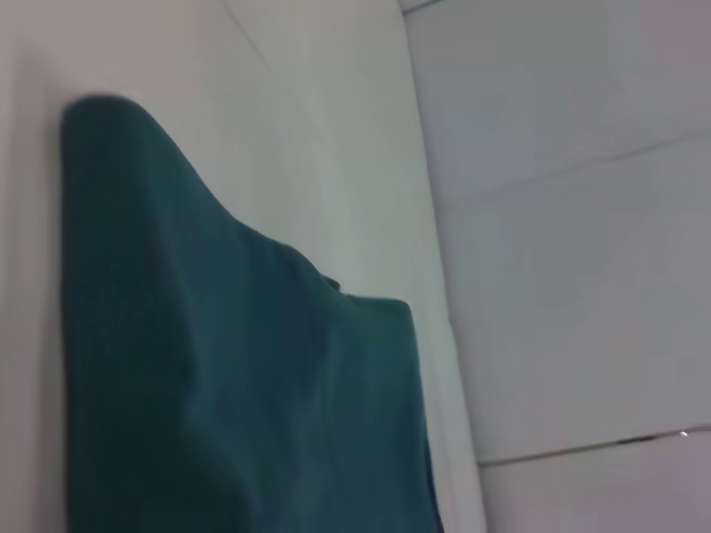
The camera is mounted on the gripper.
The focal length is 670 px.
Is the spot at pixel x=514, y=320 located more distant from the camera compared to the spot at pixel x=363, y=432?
yes

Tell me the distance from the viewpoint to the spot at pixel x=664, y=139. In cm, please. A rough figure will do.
93

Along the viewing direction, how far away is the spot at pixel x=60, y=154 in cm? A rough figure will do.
23

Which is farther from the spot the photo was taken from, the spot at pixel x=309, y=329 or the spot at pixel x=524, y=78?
spot at pixel x=524, y=78

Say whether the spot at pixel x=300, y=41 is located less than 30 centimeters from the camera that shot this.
no

